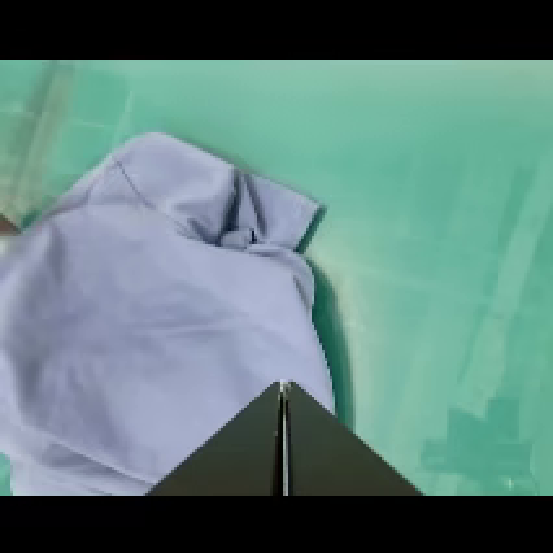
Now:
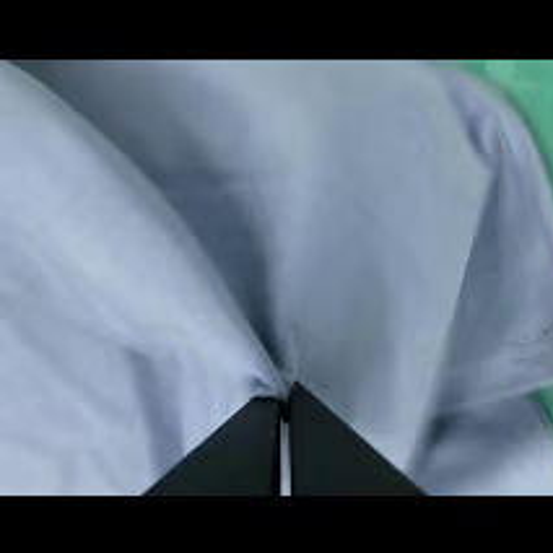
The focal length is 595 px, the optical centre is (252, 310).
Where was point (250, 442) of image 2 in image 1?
on the gripper
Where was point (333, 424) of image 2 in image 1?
on the gripper
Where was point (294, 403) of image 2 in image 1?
on the gripper
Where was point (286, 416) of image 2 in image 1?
on the gripper
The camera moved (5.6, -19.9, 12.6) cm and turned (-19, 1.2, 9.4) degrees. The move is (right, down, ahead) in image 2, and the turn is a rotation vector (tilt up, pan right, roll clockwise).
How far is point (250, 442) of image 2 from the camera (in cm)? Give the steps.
In image 1: it moves with the camera, so can't triangulate
Depth by eye ≈ 12.6 cm
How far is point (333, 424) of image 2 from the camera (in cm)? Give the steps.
In image 1: it moves with the camera, so can't triangulate
Depth by eye ≈ 13.4 cm
